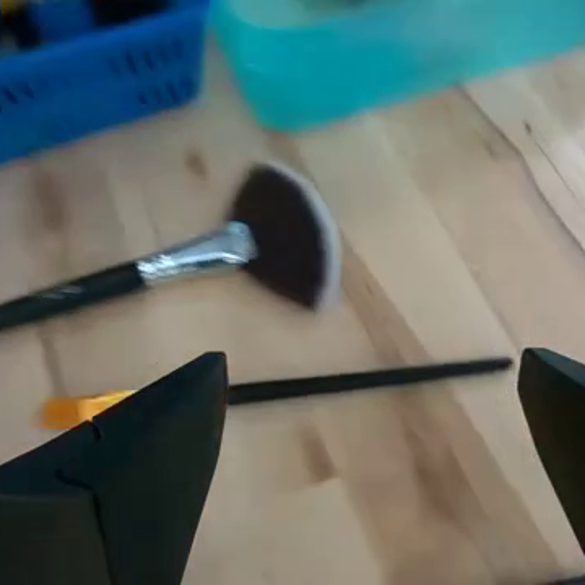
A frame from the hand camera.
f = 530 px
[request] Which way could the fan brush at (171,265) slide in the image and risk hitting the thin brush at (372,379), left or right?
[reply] Right
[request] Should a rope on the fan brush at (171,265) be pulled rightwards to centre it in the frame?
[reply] Yes
